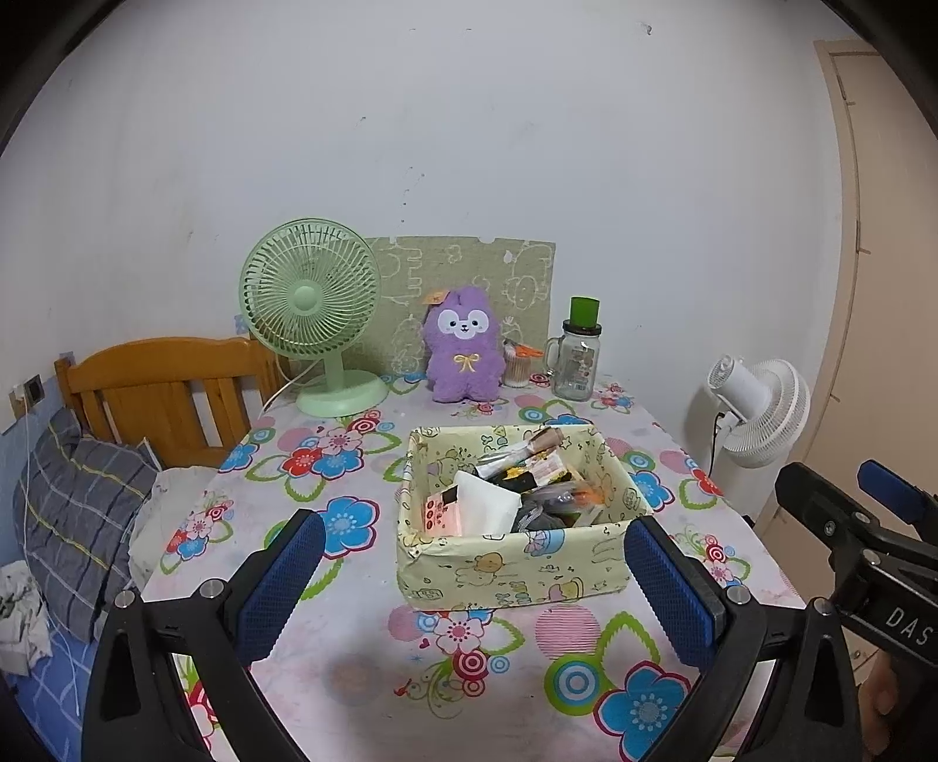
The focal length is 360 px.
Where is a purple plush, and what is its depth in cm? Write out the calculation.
Pixel: (461, 329)
Endpoints: (429, 347), (500, 341)
Span in pixels = sqrt((500 - 429)^2 + (347 - 341)^2) = 71 px
True span: about 12.7 cm
Depth = focal length * true span / span in pixels = 360 * 12.7 / 71 = 64.4 cm
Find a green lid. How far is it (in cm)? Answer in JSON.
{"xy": [584, 310], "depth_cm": 58.9}
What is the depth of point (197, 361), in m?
0.642
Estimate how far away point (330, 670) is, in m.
0.212
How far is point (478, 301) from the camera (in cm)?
65.9
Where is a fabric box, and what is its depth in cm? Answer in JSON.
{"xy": [558, 564], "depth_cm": 24.7}
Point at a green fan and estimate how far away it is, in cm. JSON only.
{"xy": [311, 281], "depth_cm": 43.4}
